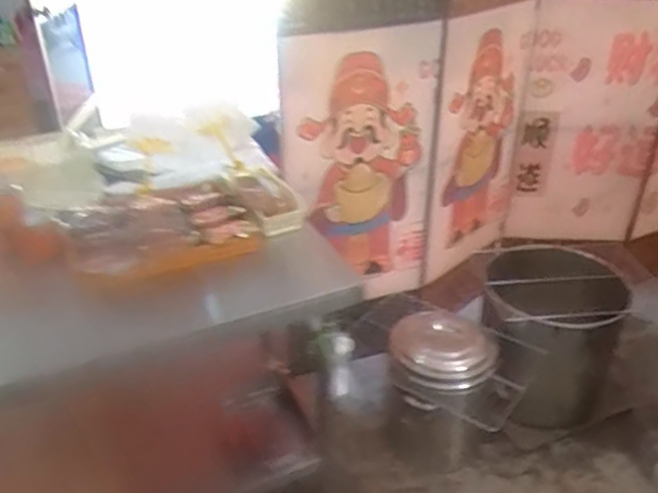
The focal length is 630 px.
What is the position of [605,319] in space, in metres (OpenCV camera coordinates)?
(0.984, 0.260, 2.236)

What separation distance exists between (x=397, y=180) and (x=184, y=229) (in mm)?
724

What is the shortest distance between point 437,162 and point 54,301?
128.4 cm

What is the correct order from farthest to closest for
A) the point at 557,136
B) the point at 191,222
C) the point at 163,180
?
the point at 557,136 > the point at 163,180 > the point at 191,222

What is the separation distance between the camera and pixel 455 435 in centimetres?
208.6

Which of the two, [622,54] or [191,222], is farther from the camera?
[622,54]

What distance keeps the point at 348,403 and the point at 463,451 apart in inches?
16.70

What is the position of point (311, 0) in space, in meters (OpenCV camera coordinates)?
(-0.040, -0.570, 1.457)

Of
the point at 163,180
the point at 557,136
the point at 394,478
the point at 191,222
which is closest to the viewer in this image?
the point at 191,222

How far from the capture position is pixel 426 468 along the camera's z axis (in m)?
2.060

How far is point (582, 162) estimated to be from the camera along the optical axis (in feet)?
7.843

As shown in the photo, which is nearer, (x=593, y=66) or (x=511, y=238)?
(x=593, y=66)

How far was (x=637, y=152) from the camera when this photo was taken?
7.903ft

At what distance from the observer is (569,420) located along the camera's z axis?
220.7 cm

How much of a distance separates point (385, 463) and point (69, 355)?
3.466 feet

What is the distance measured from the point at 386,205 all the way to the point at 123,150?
834 millimetres

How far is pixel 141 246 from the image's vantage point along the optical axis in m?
1.478

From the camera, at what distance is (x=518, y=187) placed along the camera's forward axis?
7.684 ft

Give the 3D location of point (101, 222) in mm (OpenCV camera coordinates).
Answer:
(-594, -63, 1643)

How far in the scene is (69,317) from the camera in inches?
60.53

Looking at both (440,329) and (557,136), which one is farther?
(557,136)

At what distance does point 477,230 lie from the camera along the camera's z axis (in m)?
2.398

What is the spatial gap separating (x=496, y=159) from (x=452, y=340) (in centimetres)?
71.6
